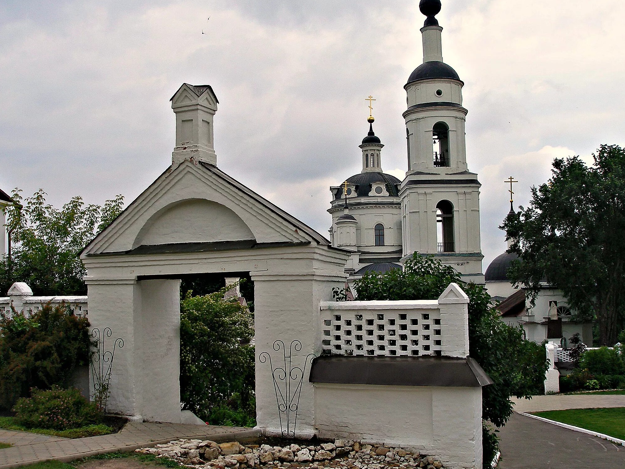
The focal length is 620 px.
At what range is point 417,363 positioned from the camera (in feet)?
26.6

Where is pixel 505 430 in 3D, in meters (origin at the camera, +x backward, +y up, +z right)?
(-15.66, -4.96, 4.88)

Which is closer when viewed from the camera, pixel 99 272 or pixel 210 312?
pixel 99 272

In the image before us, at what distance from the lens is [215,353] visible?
524 inches

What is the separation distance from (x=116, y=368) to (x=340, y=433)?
3.94m

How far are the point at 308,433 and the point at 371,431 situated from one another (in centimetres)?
94

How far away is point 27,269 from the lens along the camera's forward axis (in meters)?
15.9

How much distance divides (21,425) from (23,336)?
164 centimetres

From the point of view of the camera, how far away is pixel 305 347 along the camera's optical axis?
8.77 m

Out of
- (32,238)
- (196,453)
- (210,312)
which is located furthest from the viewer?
(32,238)

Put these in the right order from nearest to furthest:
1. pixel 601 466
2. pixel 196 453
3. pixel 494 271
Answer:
pixel 196 453
pixel 601 466
pixel 494 271

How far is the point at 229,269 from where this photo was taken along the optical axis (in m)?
9.36

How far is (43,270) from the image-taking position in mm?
15880

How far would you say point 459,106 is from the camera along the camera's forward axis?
42.2 m

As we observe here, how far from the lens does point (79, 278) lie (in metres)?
15.8

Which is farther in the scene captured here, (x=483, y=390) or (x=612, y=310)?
(x=612, y=310)

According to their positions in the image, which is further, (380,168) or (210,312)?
(380,168)

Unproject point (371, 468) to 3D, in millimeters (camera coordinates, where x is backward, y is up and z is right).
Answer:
(-7616, -2883, 729)

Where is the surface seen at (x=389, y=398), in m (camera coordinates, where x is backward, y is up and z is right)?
(-8.16, -2.17, 1.01)

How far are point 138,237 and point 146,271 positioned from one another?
60cm

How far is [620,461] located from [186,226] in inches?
329

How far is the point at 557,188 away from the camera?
32.4 meters

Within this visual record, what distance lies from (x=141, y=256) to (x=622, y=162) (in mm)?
30104
